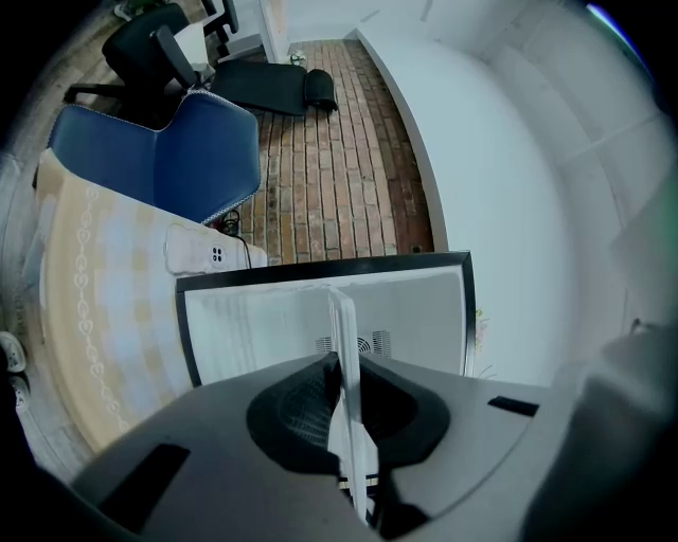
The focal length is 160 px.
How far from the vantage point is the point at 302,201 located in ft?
2.133

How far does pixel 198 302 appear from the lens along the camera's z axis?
8.33 inches

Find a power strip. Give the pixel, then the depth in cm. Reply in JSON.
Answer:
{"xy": [207, 249], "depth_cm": 29.9}

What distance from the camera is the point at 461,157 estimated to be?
53.0cm

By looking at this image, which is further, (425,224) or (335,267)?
(425,224)

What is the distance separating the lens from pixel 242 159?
1.276ft

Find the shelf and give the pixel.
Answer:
[343,339]

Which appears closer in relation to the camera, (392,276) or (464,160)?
(392,276)

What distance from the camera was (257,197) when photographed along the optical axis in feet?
2.122

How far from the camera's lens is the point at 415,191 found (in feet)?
2.192

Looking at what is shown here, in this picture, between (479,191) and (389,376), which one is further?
(479,191)

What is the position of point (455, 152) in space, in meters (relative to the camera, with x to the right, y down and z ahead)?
(0.519, -0.540, 0.531)

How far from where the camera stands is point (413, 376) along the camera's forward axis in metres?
0.066

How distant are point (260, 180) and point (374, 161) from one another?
0.532 metres

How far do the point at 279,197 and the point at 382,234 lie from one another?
485 millimetres

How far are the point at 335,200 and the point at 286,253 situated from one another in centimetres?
30.8

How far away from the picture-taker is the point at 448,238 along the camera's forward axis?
20.33 inches

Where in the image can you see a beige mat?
(74, 307)

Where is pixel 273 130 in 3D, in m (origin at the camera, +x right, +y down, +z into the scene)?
(-0.361, -0.767, 0.661)

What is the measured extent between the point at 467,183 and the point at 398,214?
13.40 inches
